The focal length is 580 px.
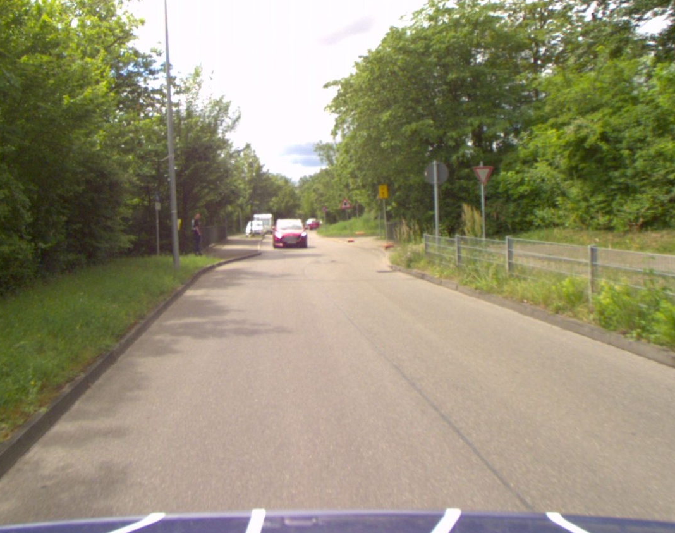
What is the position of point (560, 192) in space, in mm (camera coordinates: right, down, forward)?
(8290, -2901, 23197)

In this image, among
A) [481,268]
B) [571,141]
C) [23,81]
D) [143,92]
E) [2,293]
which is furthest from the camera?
[143,92]

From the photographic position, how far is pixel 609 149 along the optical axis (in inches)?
736

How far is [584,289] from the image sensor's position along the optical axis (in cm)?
858

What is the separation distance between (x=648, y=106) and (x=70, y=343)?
18.4 metres

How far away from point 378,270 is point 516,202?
33.9 feet

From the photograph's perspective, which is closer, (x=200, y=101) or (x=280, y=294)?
(x=280, y=294)

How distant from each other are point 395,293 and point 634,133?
10793mm

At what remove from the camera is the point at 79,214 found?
1366cm

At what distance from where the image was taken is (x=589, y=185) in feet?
67.7

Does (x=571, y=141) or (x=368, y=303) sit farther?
(x=571, y=141)

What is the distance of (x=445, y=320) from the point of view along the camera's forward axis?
928 centimetres

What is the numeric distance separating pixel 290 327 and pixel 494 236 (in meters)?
19.0

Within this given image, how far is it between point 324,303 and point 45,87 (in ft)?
21.9

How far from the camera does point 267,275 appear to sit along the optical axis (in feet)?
53.5

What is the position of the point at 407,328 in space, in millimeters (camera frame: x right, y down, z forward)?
(940, 870, 8649)

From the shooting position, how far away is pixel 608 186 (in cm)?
1975

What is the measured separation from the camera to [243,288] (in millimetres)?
13604

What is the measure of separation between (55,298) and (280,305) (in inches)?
161

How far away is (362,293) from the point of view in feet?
41.0

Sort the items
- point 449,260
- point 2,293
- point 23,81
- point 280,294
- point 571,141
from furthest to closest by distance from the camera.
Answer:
point 571,141
point 449,260
point 280,294
point 2,293
point 23,81

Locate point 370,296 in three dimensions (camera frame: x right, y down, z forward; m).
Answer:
(0.56, 0.58, 12.05)

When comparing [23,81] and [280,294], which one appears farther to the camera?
[280,294]
